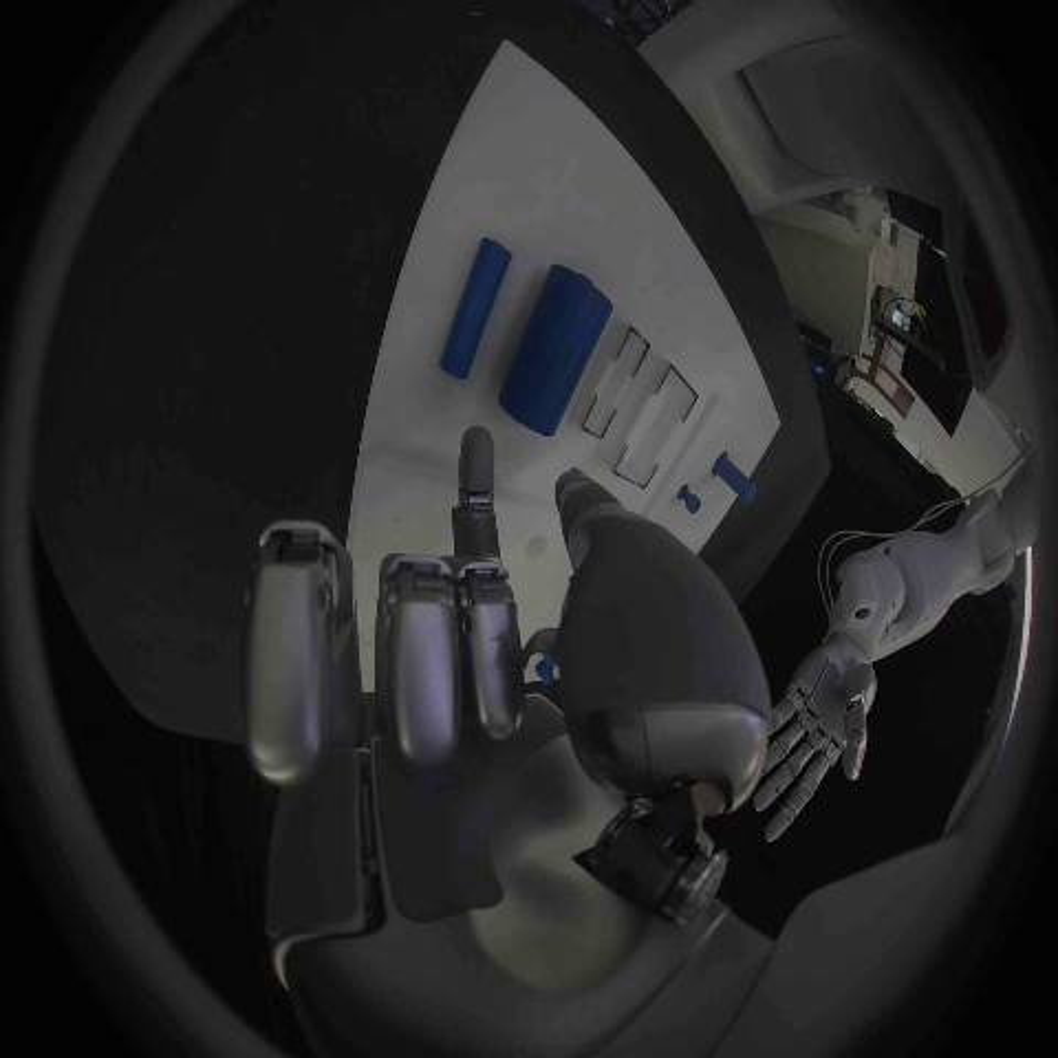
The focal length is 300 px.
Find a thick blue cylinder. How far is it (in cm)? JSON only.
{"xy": [567, 320], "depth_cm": 11.5}
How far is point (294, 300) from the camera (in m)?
0.088
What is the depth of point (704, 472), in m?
0.245
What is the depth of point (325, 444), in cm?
12.8
